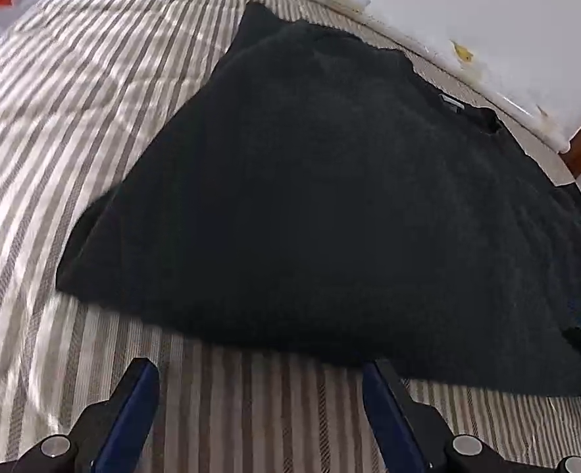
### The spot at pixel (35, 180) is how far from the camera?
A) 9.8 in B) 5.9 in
B

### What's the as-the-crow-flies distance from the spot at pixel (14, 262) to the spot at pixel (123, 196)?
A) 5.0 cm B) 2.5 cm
A

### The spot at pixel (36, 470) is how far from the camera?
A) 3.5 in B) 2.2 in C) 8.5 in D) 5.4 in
B

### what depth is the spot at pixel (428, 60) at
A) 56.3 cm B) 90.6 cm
A

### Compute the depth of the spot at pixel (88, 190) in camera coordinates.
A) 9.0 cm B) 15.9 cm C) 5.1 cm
B

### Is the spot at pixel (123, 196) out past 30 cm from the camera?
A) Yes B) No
B

